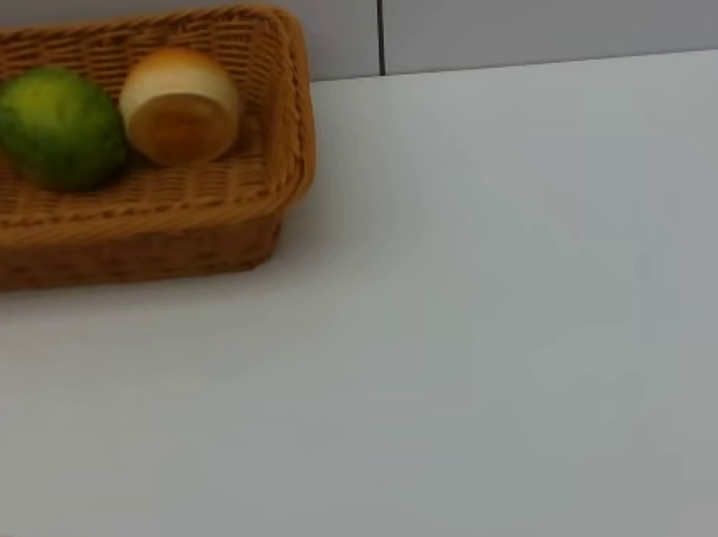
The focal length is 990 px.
Query: Which side of the image is free of the tan basket near 174,220, right or left? Format: JSON
Result: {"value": "right"}
Query: Is the tan basket near 174,220's pixel x-coordinate less than half the image width? Format: JSON
Result: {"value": "yes"}
